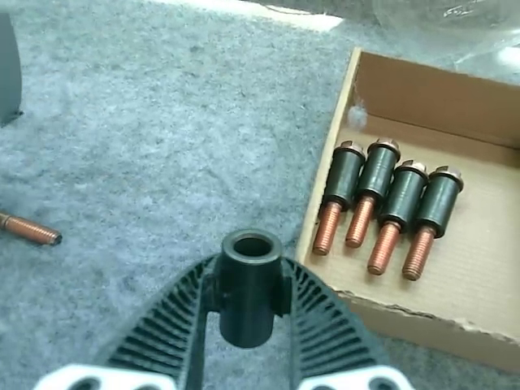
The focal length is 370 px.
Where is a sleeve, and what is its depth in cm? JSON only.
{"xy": [246, 296], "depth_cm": 11.0}
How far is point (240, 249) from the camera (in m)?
0.118
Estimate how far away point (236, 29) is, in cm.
31.3
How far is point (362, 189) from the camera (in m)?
0.210
